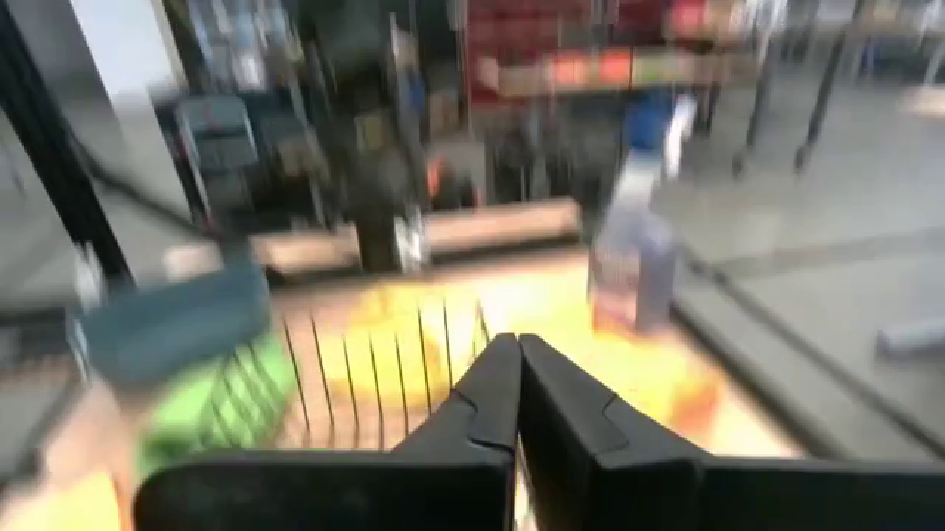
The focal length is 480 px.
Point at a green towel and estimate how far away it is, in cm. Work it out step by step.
Position in the image: (222, 407)
Opposite edges: (138, 448), (293, 375)
Apparent size = √((293 − 138)² + (448 − 375)²) = 171 px
Physical size ≈ 15.8 cm
Distance from the camera = focal length × physical size / apparent size = 480 × 15.8 / 171 = 44.4 cm
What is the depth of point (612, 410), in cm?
6.8
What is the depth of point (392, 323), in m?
0.550
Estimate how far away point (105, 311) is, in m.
0.576
